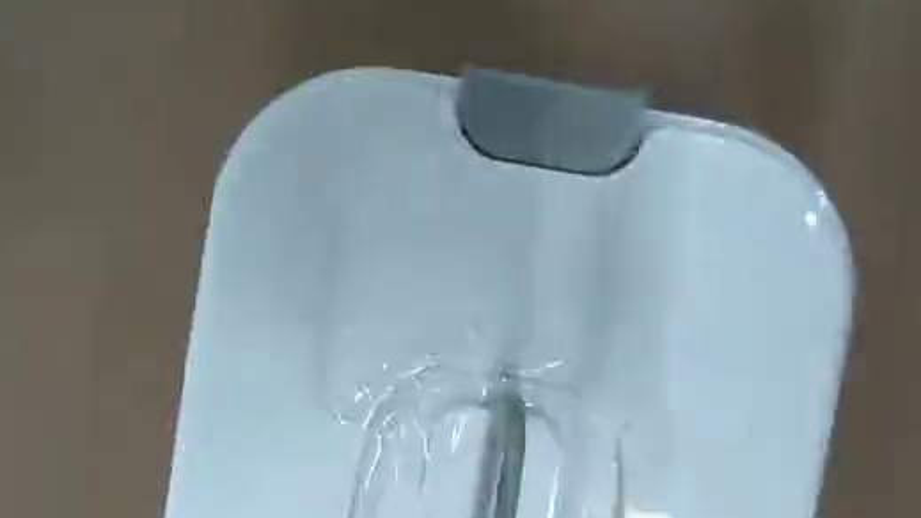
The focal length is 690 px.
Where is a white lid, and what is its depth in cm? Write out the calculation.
Pixel: (680, 281)
Endpoints: (181, 400), (815, 500)
Apparent span = √((815 − 181)² + (500 − 400)²) = 642 px
Real span ≈ 24.0 cm
Depth = focal length × real span / apparent span = 690 × 24.0 / 642 = 25.8 cm
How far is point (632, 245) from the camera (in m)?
0.248
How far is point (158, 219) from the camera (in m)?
0.286
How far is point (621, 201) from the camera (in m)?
0.246
